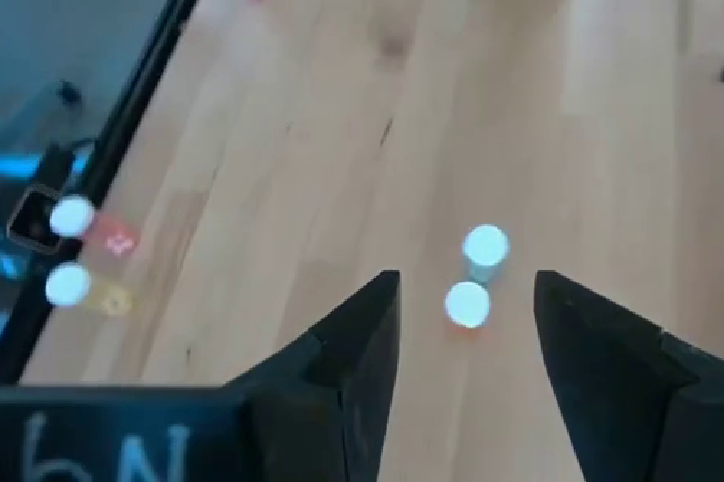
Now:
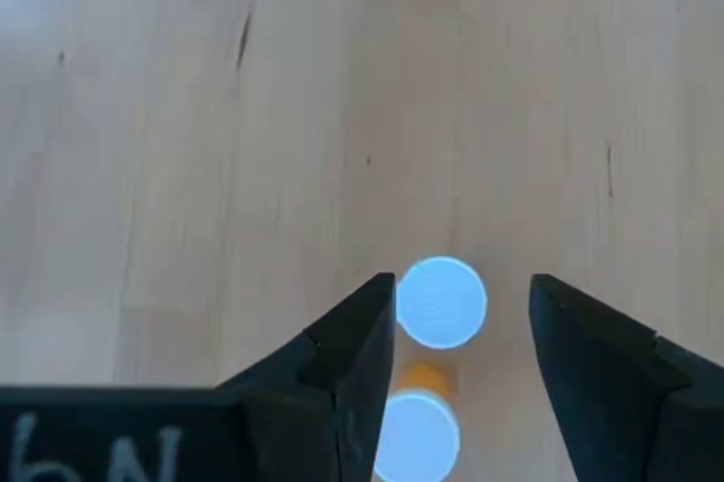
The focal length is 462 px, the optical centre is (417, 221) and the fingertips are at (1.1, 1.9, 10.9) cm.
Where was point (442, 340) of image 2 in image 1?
[485, 259]
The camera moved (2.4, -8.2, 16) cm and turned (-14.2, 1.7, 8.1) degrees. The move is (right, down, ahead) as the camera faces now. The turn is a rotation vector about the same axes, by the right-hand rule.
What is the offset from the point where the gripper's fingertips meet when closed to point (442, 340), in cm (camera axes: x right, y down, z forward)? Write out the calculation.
Same point in image 1: (485, 259)
Lens distortion: small
With the camera's turn undone = (485, 259) rotated by (14.2, -1.7, -8.1) degrees = (468, 135)
Disparity in y = 135 - 340 = -205 px
Pixels from centre = 135 - 221 = -86 px
Depth = (focal length × move down - pixels from centre × move ahead) / disparity = (462 × (-8.2) - (-86) × 16) / (-205) = (-3788.4 - (-1376)) / (-205) = -2412.4 / (-205) = 11.8 cm
Right of the camera = (x - centre x) × depth / focal length = (442 - 417) × 11.8 / 462 = 0.6 cm
Down from the camera = (y - centre y) × depth / focal length = (340 - 221) × 11.8 / 462 = 3.0 cm
From the fingertips = (right, down, depth) - fingertips = (0.6, 3.0, 11.8) - (1.1, 1.9, 10.9) = (-0.5, 1.1, 0.9) cm
Between the fingers? maybe
